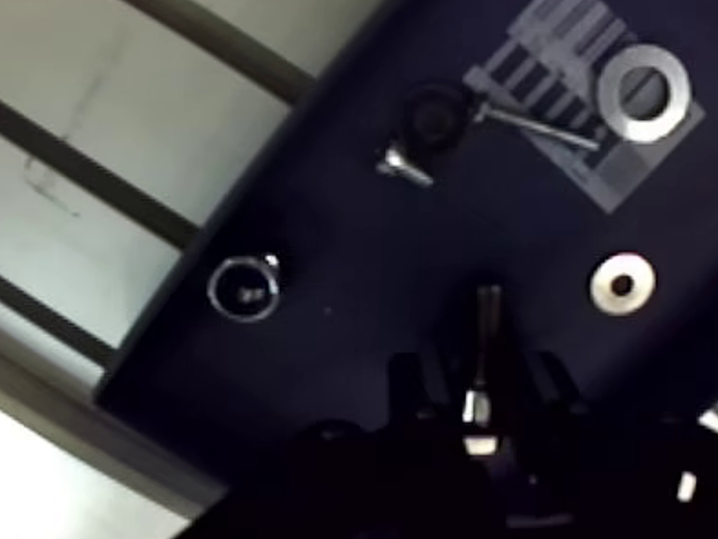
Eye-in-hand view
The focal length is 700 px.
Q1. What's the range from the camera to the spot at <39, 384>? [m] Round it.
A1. About 0.21 meters from the camera.

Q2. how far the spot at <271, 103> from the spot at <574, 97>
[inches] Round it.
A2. It's about 3 inches.

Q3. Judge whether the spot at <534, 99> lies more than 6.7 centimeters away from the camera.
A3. yes

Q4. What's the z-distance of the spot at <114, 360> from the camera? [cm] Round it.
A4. Around 17 centimeters.

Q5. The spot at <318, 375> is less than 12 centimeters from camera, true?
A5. no

